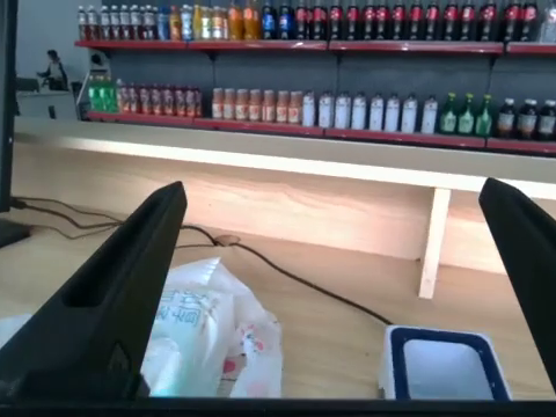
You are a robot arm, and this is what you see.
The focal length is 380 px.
The camera is separated from the surface at (489, 28) by 1.56 m.
The depth of the surface at (481, 244) is 0.49 m.
In camera coordinates, the surface at (265, 17) has a depth of 1.86 m.
In this photo, of the surface at (547, 272) and the surface at (301, 117), the more distant one is the surface at (301, 117).
Given the surface at (229, 19) and the surface at (478, 48), the farther one from the lens is the surface at (229, 19).
distance from the surface at (265, 17) to the surface at (478, 48) is roughly 1.00 m
Between the surface at (481, 244) and the surface at (229, 19), the distance is 1.81 m.
